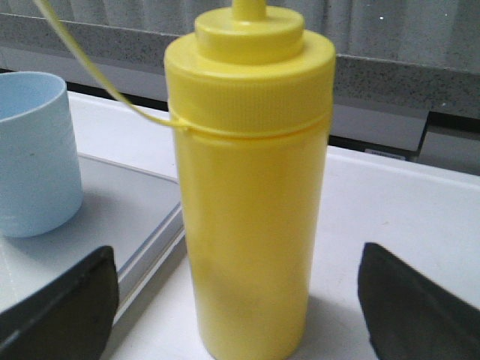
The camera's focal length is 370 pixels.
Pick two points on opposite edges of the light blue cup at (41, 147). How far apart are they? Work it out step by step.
Actual span ≈ 10.1 cm
Edge pixels: (41, 73), (41, 233)
Span in pixels = 233 - 73 = 160 px
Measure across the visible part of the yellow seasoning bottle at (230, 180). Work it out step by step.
Actual span ≈ 5.5 cm
Edge pixels: (180, 180), (321, 180)
Span in pixels = 321 - 180 = 141 px
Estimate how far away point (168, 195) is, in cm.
27.0
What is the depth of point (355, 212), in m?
0.305
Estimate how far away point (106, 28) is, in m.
0.440
